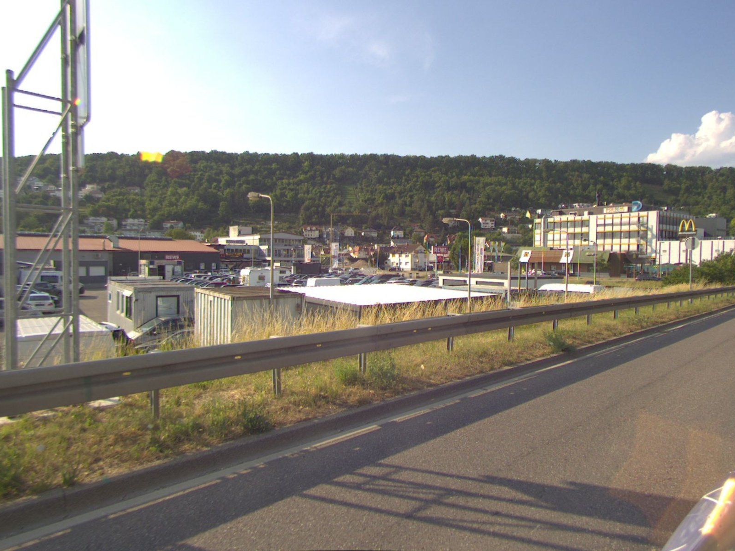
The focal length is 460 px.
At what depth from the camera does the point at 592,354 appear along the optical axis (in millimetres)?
8359

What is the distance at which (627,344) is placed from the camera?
9570mm

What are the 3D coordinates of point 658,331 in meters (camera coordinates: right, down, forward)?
(7.25, 1.35, 11.67)

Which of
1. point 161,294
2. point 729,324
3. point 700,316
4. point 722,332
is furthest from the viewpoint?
point 161,294

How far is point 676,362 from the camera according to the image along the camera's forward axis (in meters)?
7.74

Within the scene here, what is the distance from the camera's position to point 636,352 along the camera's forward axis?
868 centimetres

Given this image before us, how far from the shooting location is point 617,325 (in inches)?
428

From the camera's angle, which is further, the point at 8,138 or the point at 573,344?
the point at 573,344

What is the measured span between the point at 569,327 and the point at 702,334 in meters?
3.55

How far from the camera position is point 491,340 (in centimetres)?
831

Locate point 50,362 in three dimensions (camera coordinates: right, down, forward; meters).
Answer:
(-6.44, 1.69, 9.06)

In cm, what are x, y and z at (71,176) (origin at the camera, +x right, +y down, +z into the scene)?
(-325, -105, 489)

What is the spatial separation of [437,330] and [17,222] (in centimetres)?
496

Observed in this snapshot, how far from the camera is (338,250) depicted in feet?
247

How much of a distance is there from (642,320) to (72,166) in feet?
43.6

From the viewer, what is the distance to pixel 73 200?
459 centimetres

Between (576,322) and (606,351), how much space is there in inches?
111

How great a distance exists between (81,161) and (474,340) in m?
6.64

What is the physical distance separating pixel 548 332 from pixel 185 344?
641 centimetres

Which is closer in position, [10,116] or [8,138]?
[10,116]

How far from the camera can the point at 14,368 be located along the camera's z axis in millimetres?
8648

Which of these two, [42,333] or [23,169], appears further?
[42,333]

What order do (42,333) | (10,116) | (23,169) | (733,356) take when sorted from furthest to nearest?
1. (42,333)
2. (733,356)
3. (23,169)
4. (10,116)
